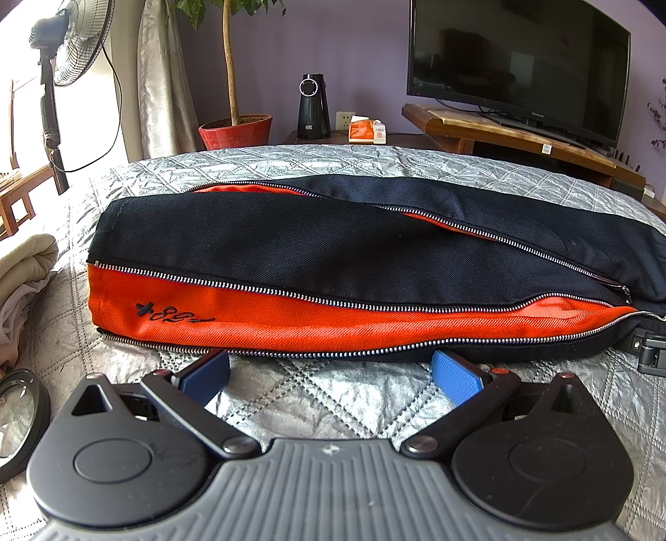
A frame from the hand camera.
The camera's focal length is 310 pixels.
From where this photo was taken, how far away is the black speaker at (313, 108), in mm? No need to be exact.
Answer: 950 mm
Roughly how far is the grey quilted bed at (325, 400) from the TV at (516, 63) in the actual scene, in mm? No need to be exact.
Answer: 1186 mm
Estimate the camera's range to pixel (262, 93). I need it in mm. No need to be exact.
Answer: 1148 mm
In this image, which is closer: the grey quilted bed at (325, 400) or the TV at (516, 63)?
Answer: The grey quilted bed
